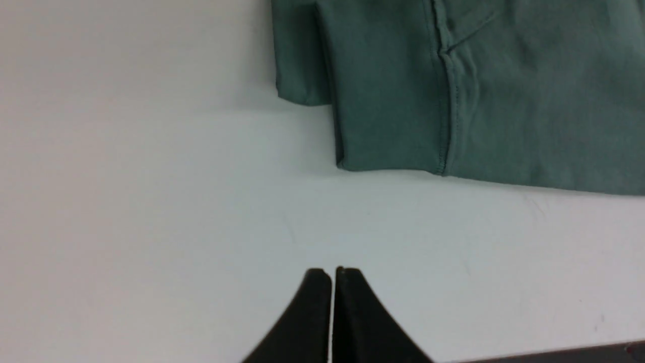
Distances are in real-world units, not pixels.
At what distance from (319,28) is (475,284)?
15.5 cm

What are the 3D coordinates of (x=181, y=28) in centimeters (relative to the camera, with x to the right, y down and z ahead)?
(-6.8, -7.6, 21.8)

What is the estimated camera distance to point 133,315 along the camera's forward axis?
0.223 m

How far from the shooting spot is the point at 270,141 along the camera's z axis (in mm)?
226

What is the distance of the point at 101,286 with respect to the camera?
220 millimetres

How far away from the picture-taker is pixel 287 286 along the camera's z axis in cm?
23.2

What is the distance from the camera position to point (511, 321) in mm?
250

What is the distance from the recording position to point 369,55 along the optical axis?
22.1 cm

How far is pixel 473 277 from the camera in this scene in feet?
0.801

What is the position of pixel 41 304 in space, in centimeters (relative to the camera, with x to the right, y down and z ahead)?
(-13.5, 5.6, 21.8)

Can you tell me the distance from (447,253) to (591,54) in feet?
0.428

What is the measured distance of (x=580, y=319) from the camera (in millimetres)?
255

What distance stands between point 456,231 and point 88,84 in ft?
0.643

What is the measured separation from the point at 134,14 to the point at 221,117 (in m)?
0.062

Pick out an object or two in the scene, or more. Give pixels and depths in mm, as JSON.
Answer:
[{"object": "stitched cuff", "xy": [388, 101], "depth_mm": 222}]
